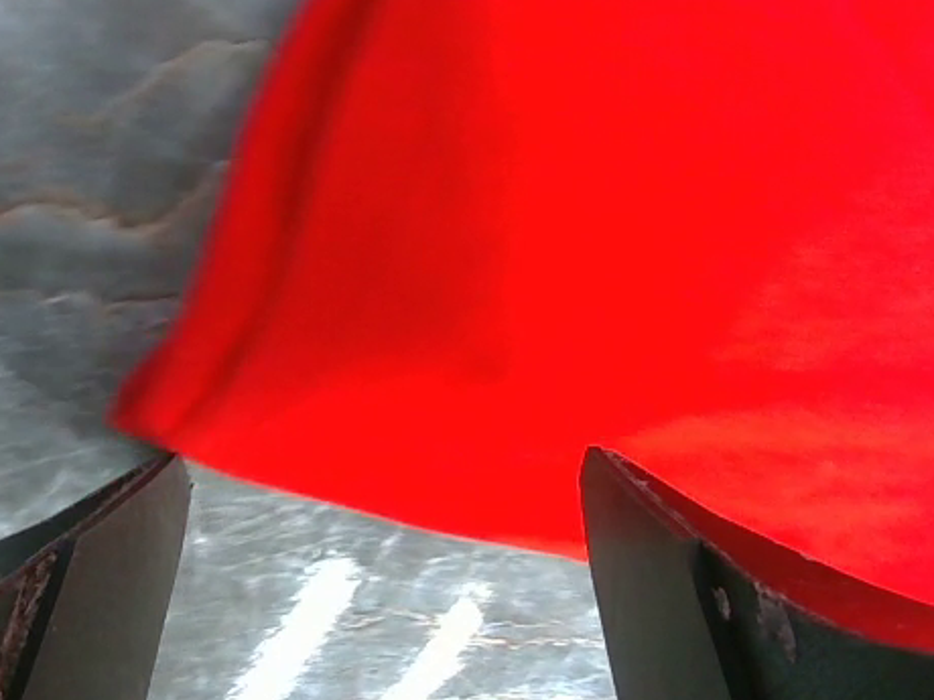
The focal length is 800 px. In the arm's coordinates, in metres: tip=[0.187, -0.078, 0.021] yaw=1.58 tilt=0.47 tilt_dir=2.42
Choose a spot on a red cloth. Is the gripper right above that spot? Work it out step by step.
Red cloth: pixel (636, 169)
Going straight down, the gripper lands at: (358, 434)
Offset right in the image ~ 0.054 m
Offset up in the image ~ 0.050 m
Image right, in the arm's axes = (cos(yaw), sin(yaw)) = (cos(1.58), sin(1.58)) = (-0.009, 1.000)
Image up, in the arm's axes = (-sin(yaw), cos(yaw)) = (-1.000, -0.009)
Move = offset right * image right + offset up * image up = 0.054 * (-0.009, 1.000) + 0.050 * (-1.000, -0.009) = (-0.050, 0.054) m
New position = tip + move = (0.187, -0.078) + (-0.050, 0.054) = (0.137, -0.024) m
Length of the move = sqrt((-0.050)**2 + 0.054**2) = 0.074 m
Lined up (within 0.02 m)? 0.074 >= 0.02, so no
